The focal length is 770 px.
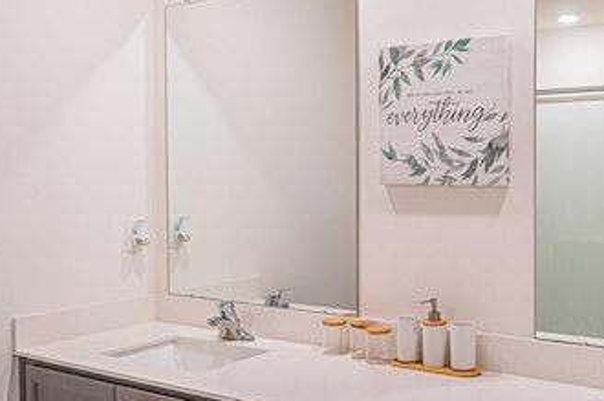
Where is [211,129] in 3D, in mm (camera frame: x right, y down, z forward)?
(-321, -257, 2819)

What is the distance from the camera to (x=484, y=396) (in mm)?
1894

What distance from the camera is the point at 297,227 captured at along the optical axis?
257cm

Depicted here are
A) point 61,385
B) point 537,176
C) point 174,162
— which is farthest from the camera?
point 174,162

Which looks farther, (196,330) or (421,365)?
(196,330)

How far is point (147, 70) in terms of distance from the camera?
296 cm

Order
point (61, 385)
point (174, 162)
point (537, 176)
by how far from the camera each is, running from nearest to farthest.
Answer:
point (537, 176) < point (61, 385) < point (174, 162)

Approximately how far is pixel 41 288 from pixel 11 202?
0.30 meters

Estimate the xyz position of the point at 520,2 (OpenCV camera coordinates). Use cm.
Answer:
(60, -54, 205)

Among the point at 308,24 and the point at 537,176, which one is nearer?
the point at 537,176

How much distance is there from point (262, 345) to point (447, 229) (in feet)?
2.49

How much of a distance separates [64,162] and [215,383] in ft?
3.32

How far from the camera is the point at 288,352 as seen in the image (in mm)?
2446

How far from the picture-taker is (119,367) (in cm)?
232

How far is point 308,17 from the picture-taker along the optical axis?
252 centimetres

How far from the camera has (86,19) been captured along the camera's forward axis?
8.99 ft

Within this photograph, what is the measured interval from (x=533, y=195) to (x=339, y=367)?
0.74 m

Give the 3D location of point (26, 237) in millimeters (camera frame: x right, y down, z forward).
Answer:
(-875, 117, 2576)

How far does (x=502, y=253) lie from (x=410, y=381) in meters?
0.44

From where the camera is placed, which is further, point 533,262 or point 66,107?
point 66,107

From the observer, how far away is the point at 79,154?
273cm

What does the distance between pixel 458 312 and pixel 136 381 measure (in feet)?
3.05

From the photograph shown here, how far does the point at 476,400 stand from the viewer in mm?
1868
